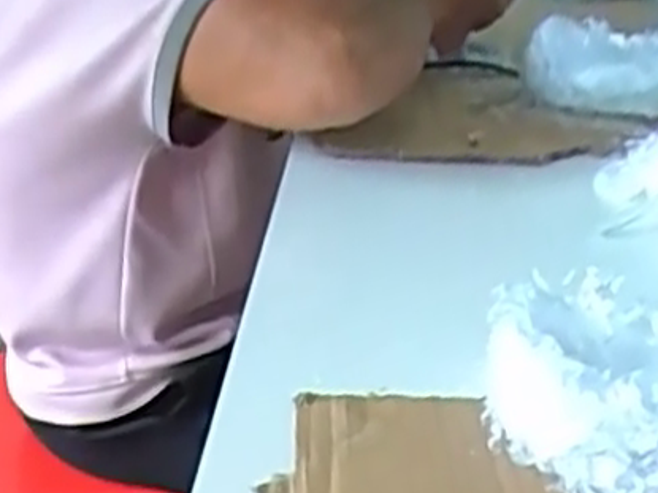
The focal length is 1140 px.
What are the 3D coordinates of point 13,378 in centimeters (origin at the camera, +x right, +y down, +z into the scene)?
(-27.0, 11.3, 95.5)

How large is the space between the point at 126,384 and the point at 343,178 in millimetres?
296

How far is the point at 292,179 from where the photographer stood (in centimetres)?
70.7

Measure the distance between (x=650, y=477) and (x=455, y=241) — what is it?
0.353 meters

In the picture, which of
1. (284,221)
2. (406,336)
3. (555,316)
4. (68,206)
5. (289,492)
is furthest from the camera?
(68,206)

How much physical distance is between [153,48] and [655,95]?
35.8cm

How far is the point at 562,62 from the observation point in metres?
0.822

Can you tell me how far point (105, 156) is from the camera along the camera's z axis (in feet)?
2.699

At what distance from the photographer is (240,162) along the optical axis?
82.0 centimetres

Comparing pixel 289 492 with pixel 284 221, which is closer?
pixel 289 492

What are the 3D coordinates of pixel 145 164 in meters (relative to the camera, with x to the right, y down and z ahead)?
(-0.133, -0.060, 0.814)

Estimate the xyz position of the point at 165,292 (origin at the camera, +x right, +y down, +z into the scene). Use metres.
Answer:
(-0.130, 0.037, 0.901)

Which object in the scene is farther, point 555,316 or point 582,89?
point 582,89

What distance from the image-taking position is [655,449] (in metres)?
0.404

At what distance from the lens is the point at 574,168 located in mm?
769

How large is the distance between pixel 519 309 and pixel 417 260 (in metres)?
0.292

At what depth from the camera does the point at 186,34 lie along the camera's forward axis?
2.386ft

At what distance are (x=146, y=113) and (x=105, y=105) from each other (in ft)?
0.117

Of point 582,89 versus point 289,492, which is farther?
point 582,89

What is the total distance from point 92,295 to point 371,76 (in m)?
0.304

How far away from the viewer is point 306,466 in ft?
1.383

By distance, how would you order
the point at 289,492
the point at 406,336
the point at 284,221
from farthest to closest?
the point at 406,336 → the point at 284,221 → the point at 289,492

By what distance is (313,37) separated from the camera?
2.290ft
